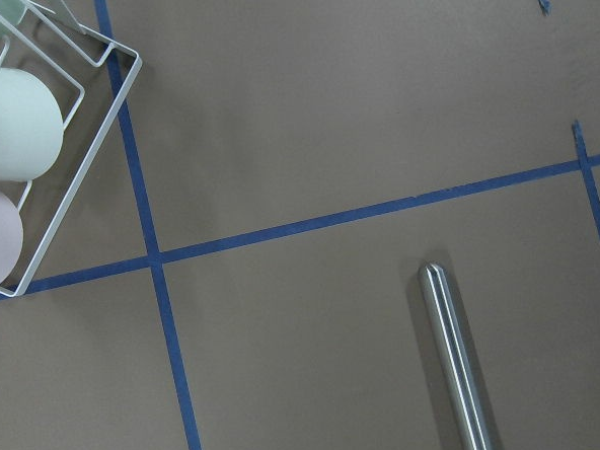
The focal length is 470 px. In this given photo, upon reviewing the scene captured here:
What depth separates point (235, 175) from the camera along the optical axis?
1.335 feet

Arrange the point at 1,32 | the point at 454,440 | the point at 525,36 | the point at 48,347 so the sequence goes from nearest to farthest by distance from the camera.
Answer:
the point at 1,32, the point at 48,347, the point at 454,440, the point at 525,36

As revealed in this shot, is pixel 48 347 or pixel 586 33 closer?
pixel 48 347

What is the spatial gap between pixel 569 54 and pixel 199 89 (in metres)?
0.345

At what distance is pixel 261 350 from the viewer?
397 millimetres

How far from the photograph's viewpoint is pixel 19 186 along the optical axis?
38.6 cm

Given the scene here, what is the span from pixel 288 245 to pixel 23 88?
0.733 feet

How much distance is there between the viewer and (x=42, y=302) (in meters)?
0.383

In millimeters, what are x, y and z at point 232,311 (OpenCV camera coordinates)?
(-57, 73, 397)

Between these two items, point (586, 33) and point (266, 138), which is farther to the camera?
point (586, 33)

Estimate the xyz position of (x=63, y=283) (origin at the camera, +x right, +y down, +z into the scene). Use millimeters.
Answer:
(-195, 48, 386)

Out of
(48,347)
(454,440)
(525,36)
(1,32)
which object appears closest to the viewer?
(1,32)

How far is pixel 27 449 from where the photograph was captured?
372 millimetres

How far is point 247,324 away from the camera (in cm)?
39.8

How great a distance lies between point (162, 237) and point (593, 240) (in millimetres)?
387

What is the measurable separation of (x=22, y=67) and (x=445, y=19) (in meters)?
0.375

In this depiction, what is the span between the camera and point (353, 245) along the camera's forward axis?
0.412 m

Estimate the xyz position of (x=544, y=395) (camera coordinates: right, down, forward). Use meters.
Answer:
(0.217, 0.151, 0.418)

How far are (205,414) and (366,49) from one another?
0.347m

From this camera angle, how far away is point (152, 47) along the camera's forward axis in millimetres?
409

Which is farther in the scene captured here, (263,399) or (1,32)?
(263,399)

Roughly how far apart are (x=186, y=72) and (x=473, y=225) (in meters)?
0.287

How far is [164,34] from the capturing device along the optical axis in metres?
0.410
